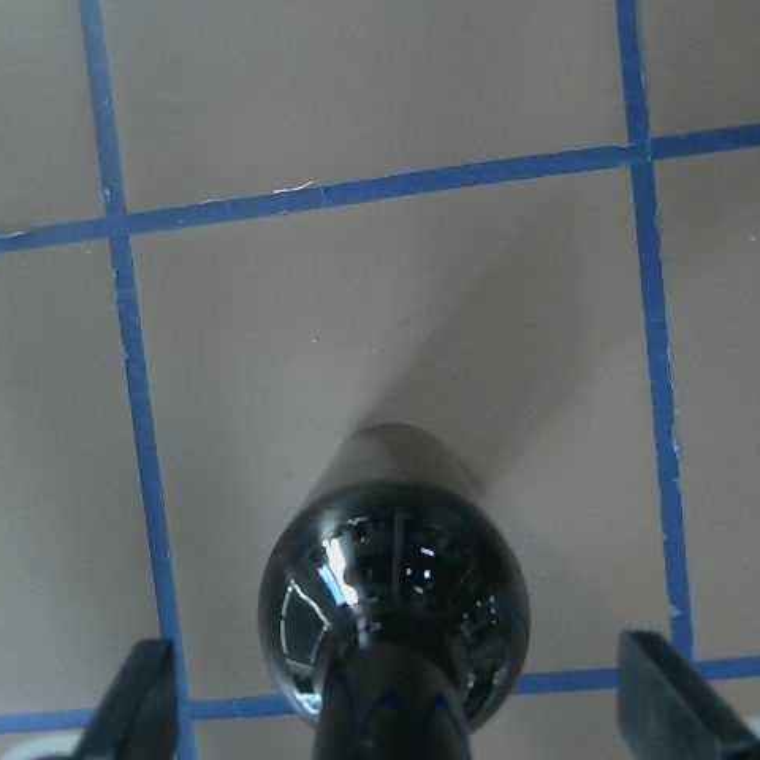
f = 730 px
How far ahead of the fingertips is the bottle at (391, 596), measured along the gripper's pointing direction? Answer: 1.4 cm from the fingertips.
